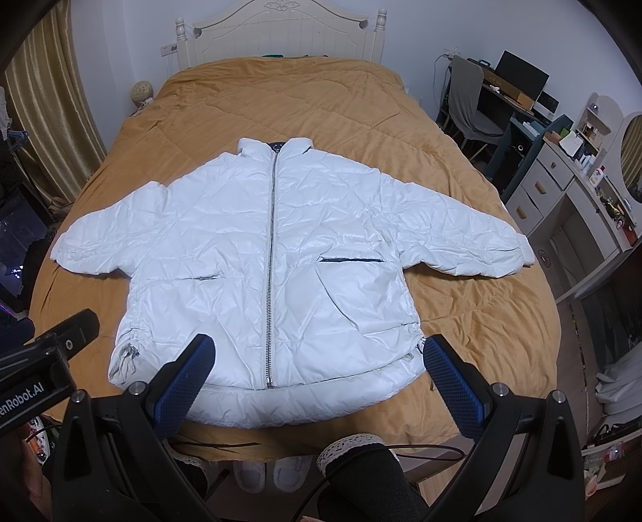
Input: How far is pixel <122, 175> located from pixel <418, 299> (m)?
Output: 0.991 m
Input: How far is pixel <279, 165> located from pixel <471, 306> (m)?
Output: 0.562 m
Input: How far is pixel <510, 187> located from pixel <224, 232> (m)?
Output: 1.681 m
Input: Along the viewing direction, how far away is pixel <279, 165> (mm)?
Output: 582 mm
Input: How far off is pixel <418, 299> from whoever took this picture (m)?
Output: 0.466 m
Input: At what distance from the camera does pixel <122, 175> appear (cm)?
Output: 62.9 cm
